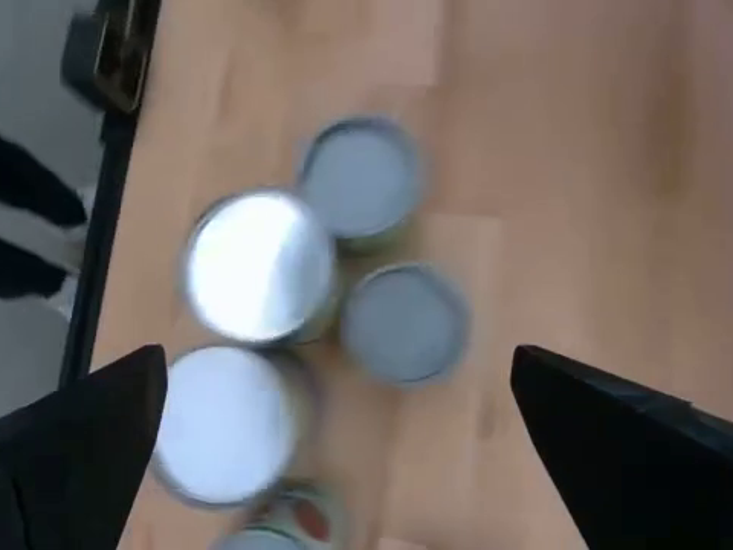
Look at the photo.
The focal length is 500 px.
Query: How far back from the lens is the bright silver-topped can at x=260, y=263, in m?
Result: 0.215 meters.
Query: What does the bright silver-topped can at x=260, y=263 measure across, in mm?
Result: 66 millimeters.
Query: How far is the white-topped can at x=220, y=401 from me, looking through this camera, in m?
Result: 0.206 meters.
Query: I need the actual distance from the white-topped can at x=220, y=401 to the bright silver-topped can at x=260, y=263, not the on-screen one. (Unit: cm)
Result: 6.0 centimeters.
